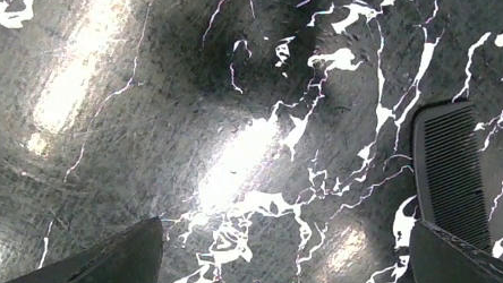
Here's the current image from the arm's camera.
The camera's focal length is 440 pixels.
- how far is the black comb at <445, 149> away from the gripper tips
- 11.2 centimetres
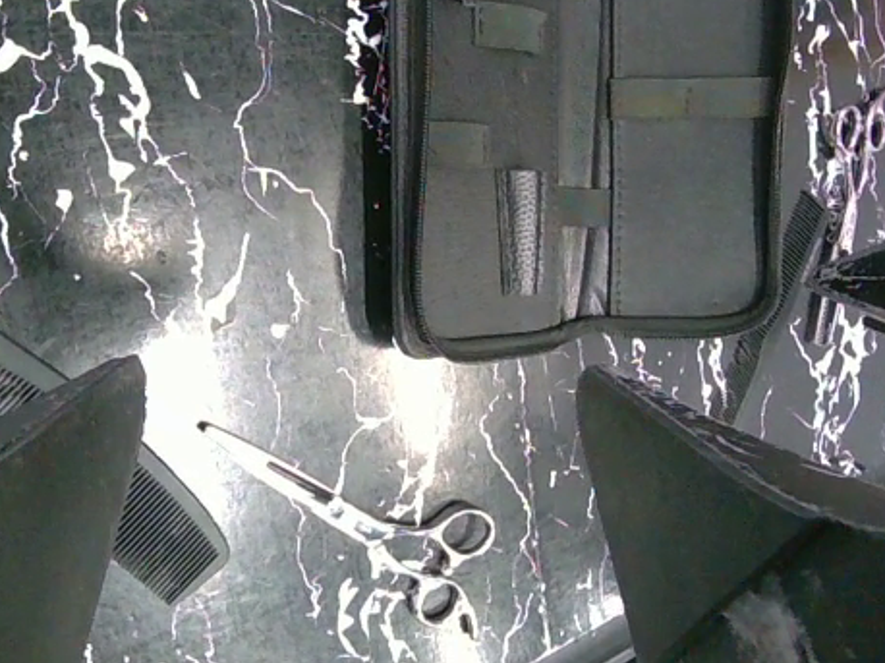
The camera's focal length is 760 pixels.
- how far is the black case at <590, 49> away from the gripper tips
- 25.0 centimetres
